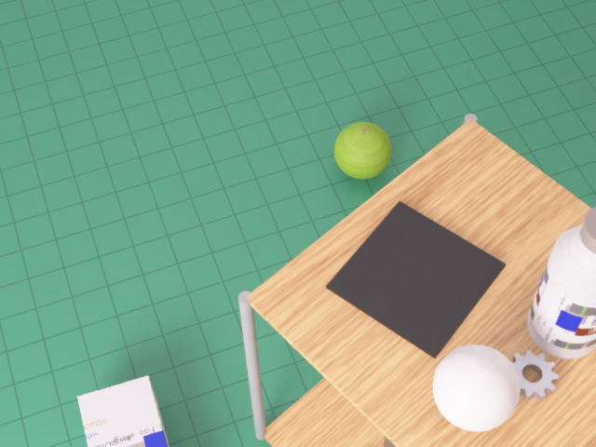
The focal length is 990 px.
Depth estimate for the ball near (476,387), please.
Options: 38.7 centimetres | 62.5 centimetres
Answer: 62.5 centimetres
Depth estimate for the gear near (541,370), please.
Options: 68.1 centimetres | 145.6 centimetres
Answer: 68.1 centimetres
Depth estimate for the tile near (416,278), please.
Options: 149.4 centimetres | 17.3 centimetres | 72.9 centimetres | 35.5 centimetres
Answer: 72.9 centimetres
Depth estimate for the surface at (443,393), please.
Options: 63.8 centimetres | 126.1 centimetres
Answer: 63.8 centimetres
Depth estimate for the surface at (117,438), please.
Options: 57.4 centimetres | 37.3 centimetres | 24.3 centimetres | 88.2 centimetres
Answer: 88.2 centimetres
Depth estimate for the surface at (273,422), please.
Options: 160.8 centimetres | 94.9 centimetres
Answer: 94.9 centimetres
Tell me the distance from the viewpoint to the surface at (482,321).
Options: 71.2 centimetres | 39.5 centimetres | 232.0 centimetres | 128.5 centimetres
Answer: 71.2 centimetres
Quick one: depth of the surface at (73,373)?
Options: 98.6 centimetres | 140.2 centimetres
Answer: 98.6 centimetres
